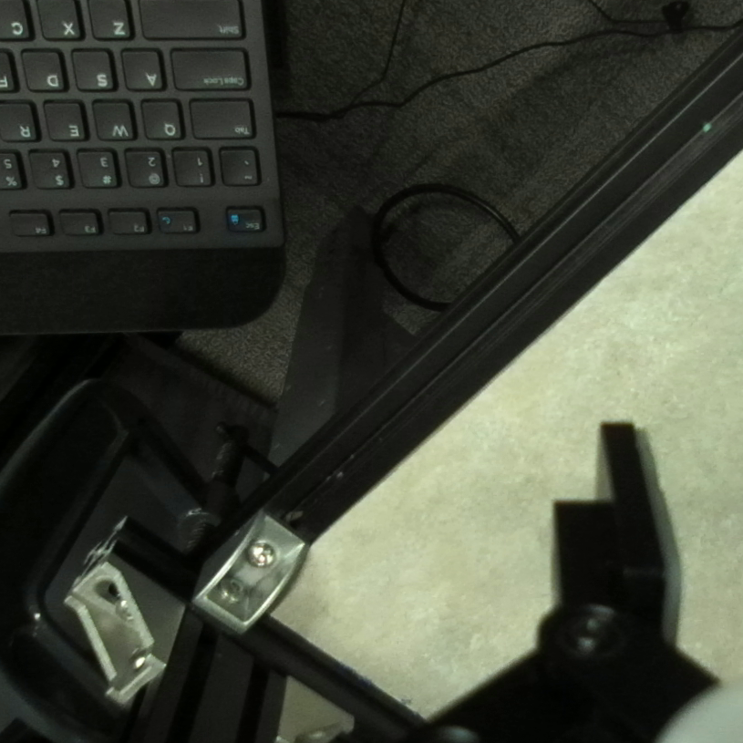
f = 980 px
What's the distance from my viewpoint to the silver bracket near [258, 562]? Estimated at 31.1 cm.
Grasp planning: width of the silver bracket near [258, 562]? The silver bracket near [258, 562]: about 2.5 cm.
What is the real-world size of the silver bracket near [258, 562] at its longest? I'd say 3.7 cm.
